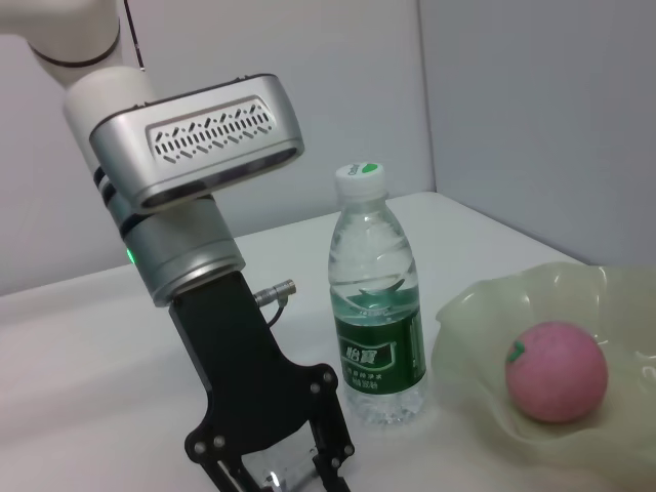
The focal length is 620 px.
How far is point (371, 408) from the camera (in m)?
0.424
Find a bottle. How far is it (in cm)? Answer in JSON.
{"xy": [377, 309], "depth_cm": 39.4}
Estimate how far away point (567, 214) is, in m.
0.627
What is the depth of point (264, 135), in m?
0.283
